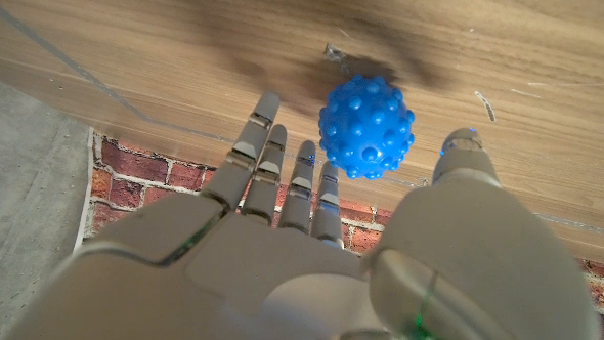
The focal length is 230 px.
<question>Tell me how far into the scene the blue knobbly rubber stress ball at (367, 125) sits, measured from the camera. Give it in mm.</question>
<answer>116 mm.</answer>
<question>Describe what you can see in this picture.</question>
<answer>Your robotic hand is reaching towards a blue knobbly ball on a wood-grain surface, with a red brick pattern and a grey surface beyond it.</answer>
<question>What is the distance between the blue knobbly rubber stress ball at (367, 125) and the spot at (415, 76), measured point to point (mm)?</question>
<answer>52 mm.</answer>
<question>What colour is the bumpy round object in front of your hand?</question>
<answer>Bright blue</answer>
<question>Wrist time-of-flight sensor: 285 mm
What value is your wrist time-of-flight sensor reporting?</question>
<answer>My wrist time-of-flight sensor reads 285 mm.</answer>
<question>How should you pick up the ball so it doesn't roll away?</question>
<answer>Close fingers and thumb around it gently</answer>
